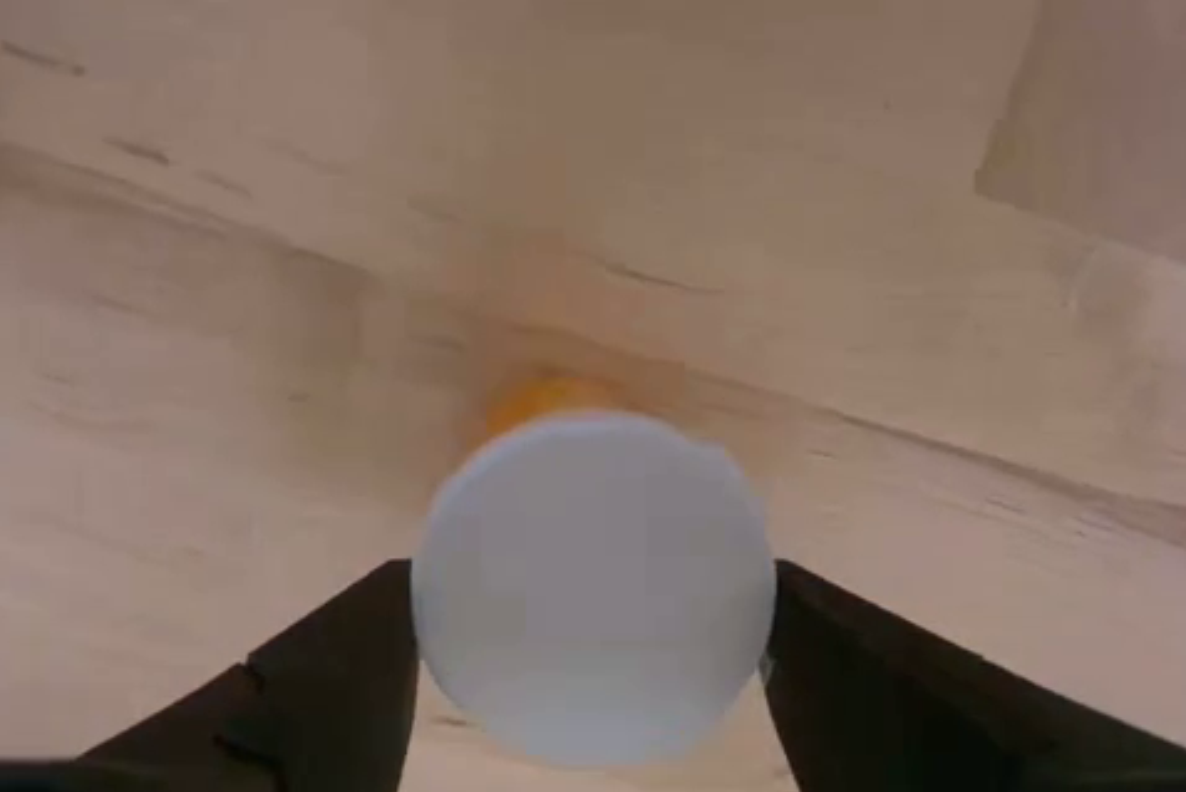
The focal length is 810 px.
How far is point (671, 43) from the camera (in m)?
0.143
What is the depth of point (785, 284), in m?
0.154
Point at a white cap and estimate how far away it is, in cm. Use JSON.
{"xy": [594, 587], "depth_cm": 9.6}
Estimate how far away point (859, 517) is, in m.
0.166
